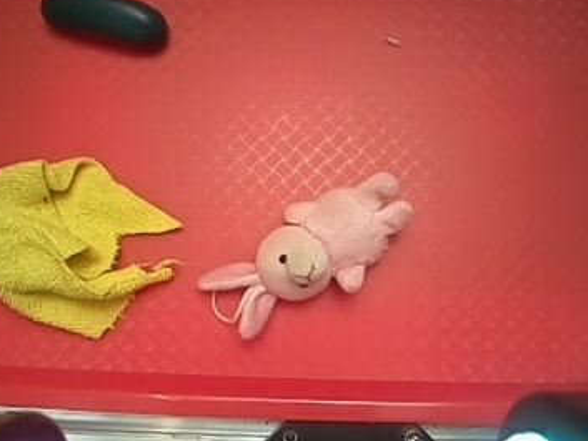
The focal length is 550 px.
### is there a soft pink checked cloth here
No.

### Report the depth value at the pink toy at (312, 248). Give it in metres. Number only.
0.277

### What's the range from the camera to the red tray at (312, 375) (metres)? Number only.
0.285

